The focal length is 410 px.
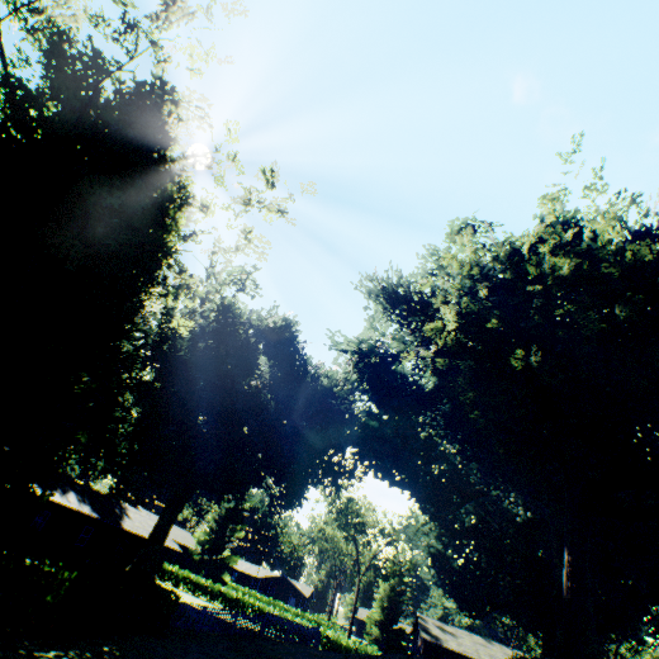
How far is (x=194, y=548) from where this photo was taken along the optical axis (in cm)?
5990

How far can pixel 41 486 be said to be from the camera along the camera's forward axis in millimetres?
29526

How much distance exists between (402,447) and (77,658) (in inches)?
858

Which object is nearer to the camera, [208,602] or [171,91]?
[171,91]

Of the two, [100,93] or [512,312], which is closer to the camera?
[100,93]

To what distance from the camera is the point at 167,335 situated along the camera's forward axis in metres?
37.3

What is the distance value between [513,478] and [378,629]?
50.6 meters

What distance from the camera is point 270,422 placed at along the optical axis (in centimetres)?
3626

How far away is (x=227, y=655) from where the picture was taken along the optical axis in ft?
61.0

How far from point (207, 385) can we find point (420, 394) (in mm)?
18216

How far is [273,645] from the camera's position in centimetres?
2169

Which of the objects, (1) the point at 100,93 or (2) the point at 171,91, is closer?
(2) the point at 171,91

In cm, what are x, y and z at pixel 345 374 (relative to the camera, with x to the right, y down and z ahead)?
(122, 373, 3268)

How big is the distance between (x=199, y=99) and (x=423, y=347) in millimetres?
21871

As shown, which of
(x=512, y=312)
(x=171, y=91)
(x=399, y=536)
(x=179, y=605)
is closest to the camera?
(x=171, y=91)

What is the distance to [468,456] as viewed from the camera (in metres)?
23.7

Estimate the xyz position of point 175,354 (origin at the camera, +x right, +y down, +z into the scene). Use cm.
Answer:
(-1366, 227, 3496)

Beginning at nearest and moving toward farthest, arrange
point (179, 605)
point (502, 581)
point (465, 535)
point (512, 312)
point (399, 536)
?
1. point (179, 605)
2. point (512, 312)
3. point (465, 535)
4. point (502, 581)
5. point (399, 536)

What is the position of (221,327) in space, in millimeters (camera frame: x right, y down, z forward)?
(-9136, -72, 33548)

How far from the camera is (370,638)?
195 ft

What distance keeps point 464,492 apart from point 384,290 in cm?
1652

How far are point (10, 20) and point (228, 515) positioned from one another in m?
63.6

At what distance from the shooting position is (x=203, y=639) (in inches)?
806
